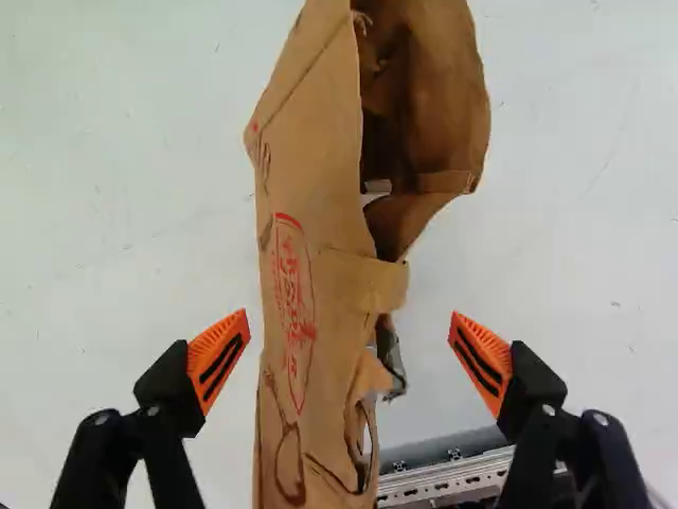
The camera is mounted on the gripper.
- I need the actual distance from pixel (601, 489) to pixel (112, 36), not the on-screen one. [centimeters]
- I'd say 62.1 centimeters.
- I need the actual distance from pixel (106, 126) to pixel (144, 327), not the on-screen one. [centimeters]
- I'd say 32.0 centimeters.
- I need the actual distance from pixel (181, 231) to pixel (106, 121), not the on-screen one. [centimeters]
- I'd say 18.6 centimeters.
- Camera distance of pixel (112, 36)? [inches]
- It's about 12.9 inches away.
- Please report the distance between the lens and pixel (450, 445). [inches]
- Estimated at 18.6 inches.
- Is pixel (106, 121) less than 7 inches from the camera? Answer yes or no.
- No.
